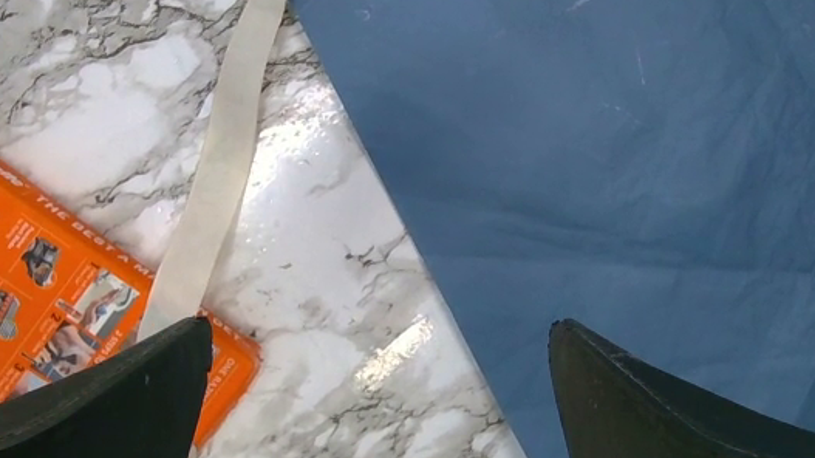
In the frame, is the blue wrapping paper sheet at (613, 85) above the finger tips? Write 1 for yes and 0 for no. 1
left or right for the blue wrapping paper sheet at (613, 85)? Right
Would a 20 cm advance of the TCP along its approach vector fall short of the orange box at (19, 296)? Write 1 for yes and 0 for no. 0
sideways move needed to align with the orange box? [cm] 17.5 cm to the left
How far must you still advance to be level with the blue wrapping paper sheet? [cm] 18.8 cm
